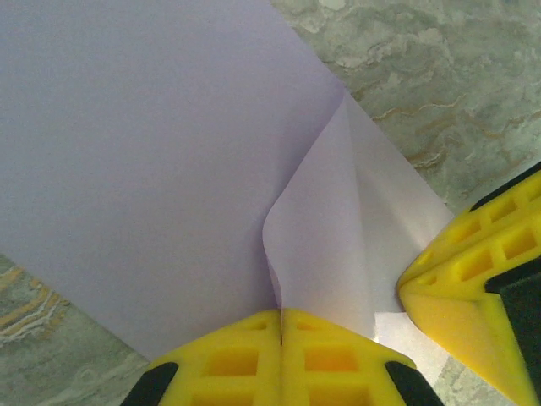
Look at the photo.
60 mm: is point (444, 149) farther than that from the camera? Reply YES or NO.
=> YES
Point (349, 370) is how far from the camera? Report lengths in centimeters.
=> Around 6.9 cm.
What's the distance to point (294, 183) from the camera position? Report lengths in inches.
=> It's roughly 4.0 in from the lens.
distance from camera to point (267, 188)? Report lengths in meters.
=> The camera is 0.098 m from point (267, 188).
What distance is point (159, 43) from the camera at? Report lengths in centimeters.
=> I'd say 8.9 cm.
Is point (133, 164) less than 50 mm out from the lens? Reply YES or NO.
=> NO
